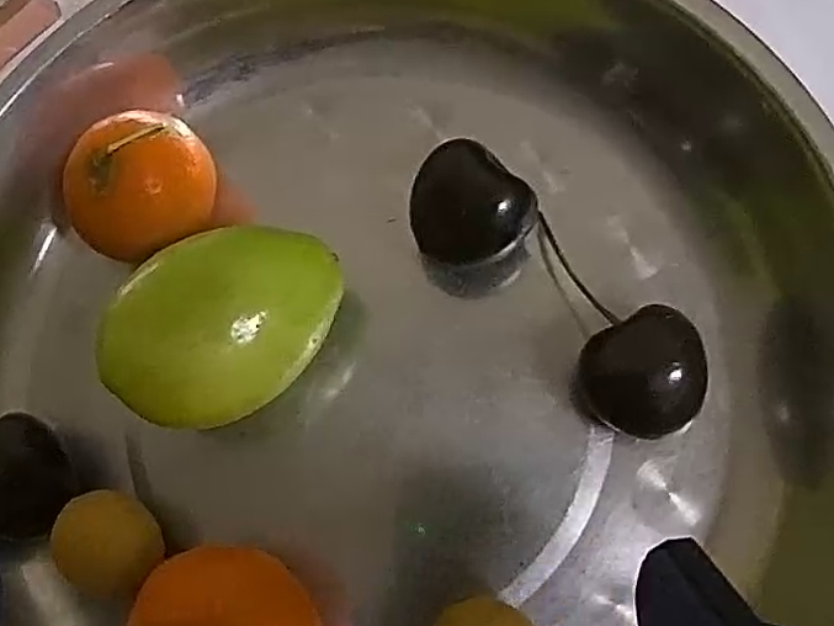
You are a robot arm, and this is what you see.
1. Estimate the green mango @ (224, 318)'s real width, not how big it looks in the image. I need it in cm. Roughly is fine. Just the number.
5
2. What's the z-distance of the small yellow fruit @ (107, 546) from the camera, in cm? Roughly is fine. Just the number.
16
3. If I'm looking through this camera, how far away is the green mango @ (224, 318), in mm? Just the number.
147
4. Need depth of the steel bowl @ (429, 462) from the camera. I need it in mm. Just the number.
163
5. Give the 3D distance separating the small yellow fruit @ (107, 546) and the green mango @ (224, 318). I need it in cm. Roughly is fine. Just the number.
6
